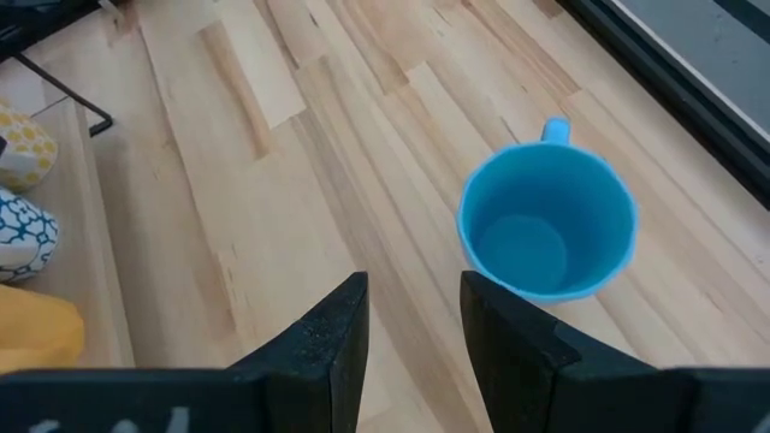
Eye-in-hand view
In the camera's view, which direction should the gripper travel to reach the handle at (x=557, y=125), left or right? Right
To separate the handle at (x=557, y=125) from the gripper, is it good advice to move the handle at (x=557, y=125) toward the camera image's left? No
